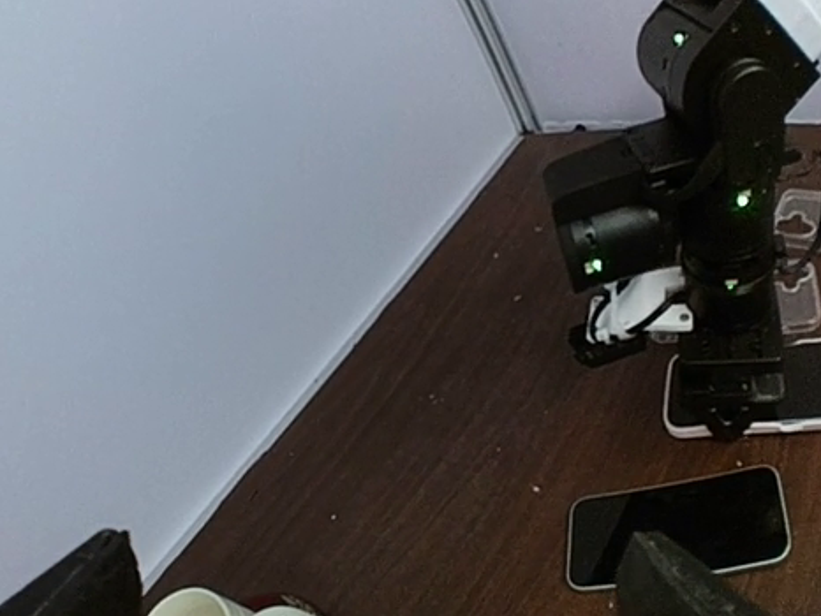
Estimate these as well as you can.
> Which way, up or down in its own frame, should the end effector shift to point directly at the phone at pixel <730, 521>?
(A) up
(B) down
(B) down
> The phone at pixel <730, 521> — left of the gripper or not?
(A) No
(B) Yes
(A) No
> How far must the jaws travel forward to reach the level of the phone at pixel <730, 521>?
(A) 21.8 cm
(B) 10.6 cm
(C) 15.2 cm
(C) 15.2 cm
